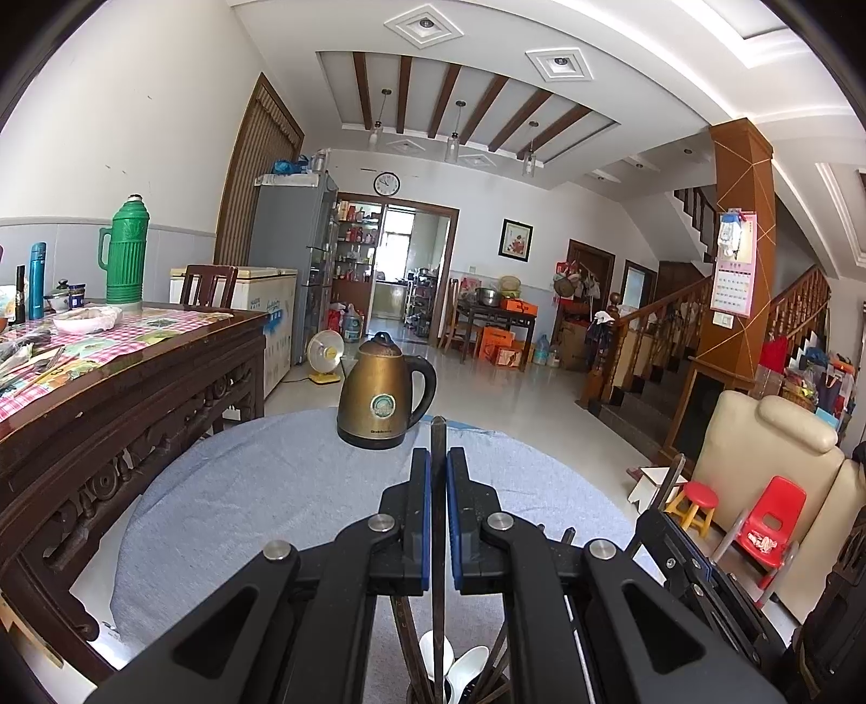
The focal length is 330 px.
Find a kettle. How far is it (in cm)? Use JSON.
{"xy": [382, 392], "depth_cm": 65.9}
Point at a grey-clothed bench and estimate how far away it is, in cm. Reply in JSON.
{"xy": [271, 488], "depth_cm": 48.1}
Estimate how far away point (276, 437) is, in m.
0.64
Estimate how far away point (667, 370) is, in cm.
294.6
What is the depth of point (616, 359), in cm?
290.7
